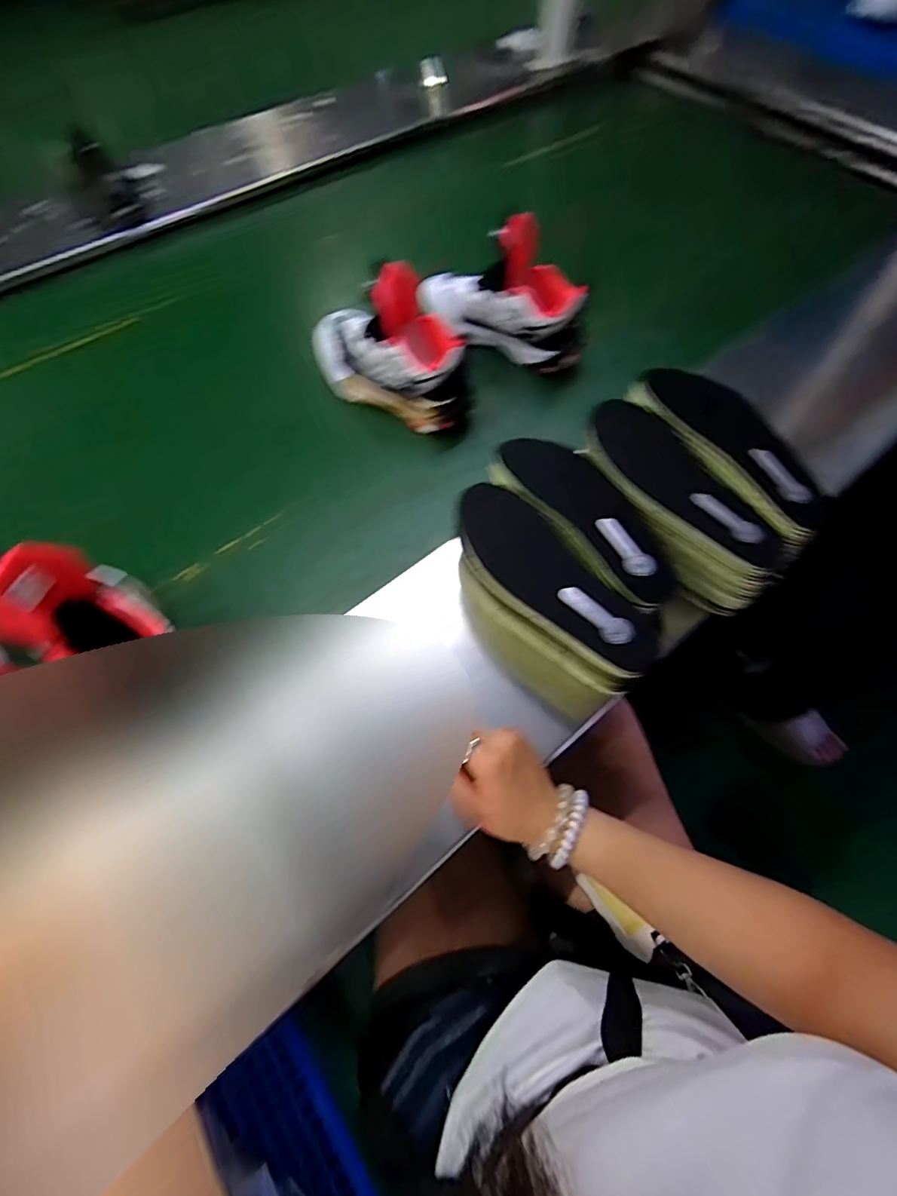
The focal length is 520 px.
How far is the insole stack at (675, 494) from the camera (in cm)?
52.5
